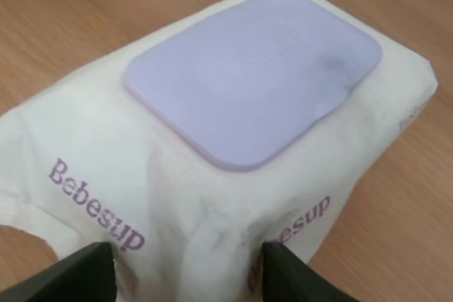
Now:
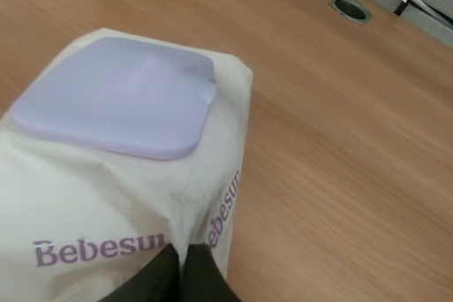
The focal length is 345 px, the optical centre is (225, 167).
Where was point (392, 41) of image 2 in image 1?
out of view
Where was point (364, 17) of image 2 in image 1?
out of view
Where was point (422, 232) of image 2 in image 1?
out of view
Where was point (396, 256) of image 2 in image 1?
out of view
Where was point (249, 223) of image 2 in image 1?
[394, 204]
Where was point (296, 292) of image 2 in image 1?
[448, 289]
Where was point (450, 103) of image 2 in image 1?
out of view
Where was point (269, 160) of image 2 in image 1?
[417, 137]
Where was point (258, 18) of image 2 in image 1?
out of view
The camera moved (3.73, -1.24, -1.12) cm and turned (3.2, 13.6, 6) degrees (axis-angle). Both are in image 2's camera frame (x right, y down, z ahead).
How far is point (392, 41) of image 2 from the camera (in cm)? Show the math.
Match in image 1: out of view, so can't triangulate
Estimated depth ~ 51.3 cm
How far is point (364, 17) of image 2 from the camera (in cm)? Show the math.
Match in image 1: out of view, so can't triangulate
Estimated depth ~ 53.4 cm
